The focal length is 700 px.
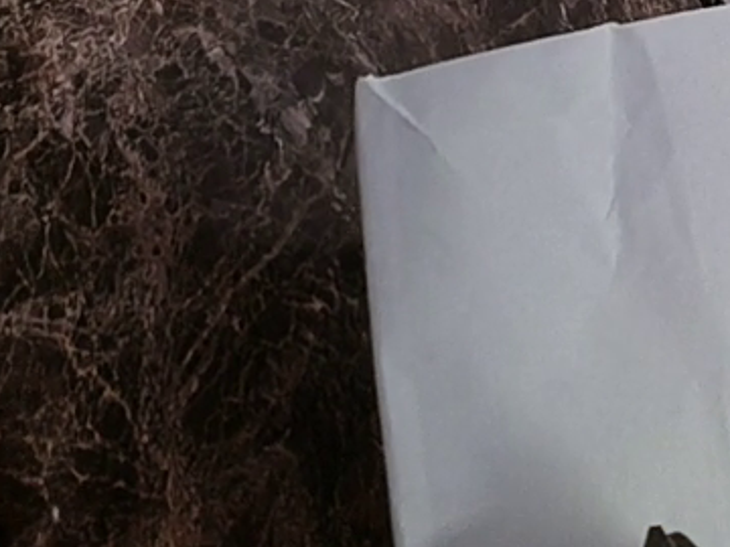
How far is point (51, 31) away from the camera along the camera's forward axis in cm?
14.5

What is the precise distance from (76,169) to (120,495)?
2.77 inches

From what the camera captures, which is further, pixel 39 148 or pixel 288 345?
pixel 288 345

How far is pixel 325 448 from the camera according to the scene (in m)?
0.171

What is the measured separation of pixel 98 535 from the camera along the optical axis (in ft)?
0.423

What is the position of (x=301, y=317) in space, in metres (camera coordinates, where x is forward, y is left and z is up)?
(0.176, 0.016, -0.011)

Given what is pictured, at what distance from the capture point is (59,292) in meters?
0.136

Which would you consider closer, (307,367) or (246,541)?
(246,541)

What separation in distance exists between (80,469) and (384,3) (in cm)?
17.7

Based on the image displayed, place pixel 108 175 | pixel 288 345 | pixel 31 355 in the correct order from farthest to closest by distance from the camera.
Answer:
pixel 288 345 → pixel 108 175 → pixel 31 355

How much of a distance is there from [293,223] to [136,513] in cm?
8.3

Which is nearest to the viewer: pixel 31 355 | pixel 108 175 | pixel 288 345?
pixel 31 355

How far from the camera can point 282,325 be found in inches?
6.76

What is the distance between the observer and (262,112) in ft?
0.598

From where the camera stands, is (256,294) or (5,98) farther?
(256,294)

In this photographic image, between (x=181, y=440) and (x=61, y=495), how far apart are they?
0.030 m

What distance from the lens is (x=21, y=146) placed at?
136mm

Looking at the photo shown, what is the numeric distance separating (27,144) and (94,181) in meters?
0.017

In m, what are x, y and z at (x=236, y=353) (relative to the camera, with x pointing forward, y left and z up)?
(0.161, 0.030, -0.019)

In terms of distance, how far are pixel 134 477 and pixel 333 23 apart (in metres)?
0.145

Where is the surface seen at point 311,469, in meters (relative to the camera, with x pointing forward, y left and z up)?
(0.166, 0.014, -0.048)

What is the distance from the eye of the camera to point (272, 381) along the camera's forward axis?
16.5 cm

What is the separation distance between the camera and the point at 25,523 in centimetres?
12.0
